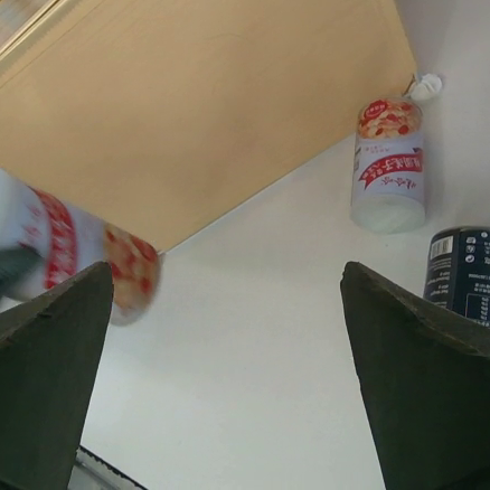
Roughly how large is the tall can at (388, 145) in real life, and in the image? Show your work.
Physical span: about 13.2 cm
Opposite edges: (388, 99), (388, 233)
Span in the image = 233 - 99 = 134 px
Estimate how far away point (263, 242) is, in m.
0.510
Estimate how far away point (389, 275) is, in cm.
40.9
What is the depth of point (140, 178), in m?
0.482
